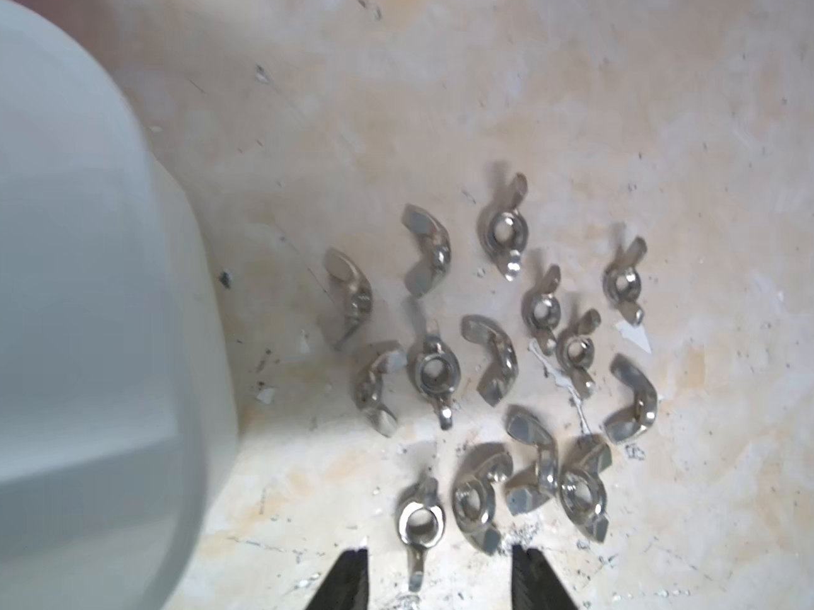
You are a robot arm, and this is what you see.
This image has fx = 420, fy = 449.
Looking down the gripper's axis, the fingertips are behind the storage box near column 25, row 277 by 85 millimetres.
For the arm to point straight at the storage box near column 25, row 277, its up/down shift in the gripper's own frame is 34 millimetres up.
To grasp the storage box near column 25, row 277, the jaws have to slide left.
